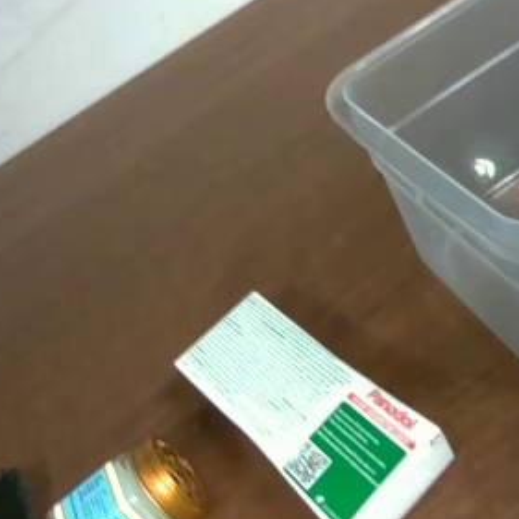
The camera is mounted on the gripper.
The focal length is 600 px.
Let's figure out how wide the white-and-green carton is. ~1.8 inches
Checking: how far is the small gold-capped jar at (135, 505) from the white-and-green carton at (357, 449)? ~3.4 inches
